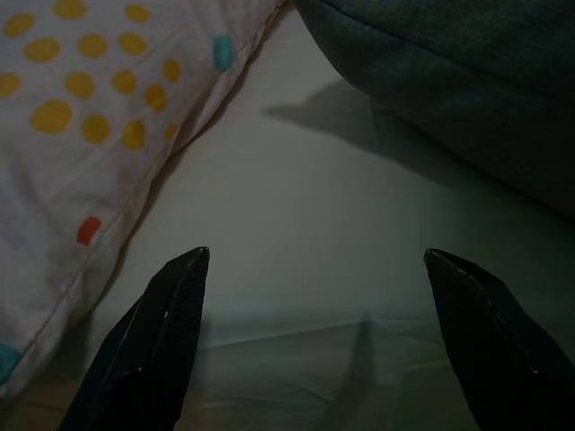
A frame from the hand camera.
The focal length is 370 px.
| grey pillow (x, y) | column 449, row 82 |
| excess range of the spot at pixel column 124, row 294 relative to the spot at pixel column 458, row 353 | 10.6 centimeters. |
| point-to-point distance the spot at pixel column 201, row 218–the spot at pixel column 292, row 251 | 6.4 centimeters. |
